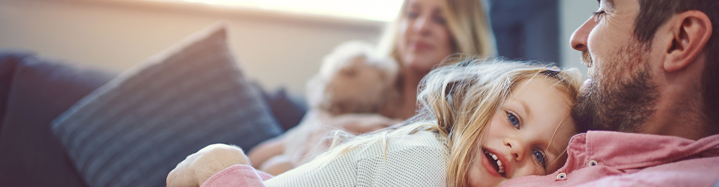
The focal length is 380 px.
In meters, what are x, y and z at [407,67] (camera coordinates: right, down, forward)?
(0.17, -0.09, 1.37)

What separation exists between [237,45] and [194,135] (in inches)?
34.8

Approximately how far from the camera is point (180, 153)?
3.37 feet

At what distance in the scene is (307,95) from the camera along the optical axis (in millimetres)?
1524

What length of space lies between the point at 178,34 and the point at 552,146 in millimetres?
1672

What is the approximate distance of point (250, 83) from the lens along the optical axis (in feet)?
4.61

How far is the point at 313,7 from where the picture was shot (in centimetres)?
196

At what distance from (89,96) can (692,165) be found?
4.38ft

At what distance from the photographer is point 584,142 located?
0.59 meters

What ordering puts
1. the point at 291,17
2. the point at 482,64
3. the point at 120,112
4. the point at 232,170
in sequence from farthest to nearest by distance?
the point at 291,17 > the point at 120,112 > the point at 482,64 > the point at 232,170

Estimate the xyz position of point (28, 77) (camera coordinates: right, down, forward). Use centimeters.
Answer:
(-92, -4, 107)

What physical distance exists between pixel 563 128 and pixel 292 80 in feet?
4.94

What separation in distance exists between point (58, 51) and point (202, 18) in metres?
0.59

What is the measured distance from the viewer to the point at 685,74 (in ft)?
1.88

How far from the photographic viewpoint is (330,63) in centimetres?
133

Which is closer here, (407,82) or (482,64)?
(482,64)

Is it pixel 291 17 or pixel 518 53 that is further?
pixel 291 17

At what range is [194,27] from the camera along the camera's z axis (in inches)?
71.1

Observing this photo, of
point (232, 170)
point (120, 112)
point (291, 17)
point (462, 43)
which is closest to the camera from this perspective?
point (232, 170)

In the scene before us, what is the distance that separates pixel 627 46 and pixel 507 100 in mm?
196

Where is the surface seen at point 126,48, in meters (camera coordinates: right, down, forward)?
(-1.05, -0.20, 1.72)

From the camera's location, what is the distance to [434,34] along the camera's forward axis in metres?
1.36

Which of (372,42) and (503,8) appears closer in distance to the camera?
(503,8)
